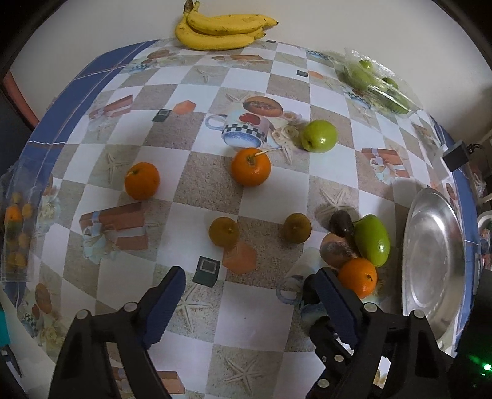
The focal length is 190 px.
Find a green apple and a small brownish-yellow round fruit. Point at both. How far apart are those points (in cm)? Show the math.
Green apple: at (320, 135), depth: about 17.8 cm
Small brownish-yellow round fruit: at (223, 232), depth: about 15.0 cm
Difference in the image plane: about 13.8 cm
Depth difference = 17.8 - 15.0 = 2.8 cm
Total distance = sqrt(difference in the image plane^2 + depth difference^2) = sqrt(13.8^2 + 2.8^2) = 14.1 cm
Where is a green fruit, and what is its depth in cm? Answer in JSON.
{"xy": [371, 237], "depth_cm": 15.4}
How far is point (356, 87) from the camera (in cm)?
26.4
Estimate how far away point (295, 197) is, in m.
0.188
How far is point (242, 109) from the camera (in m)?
0.216
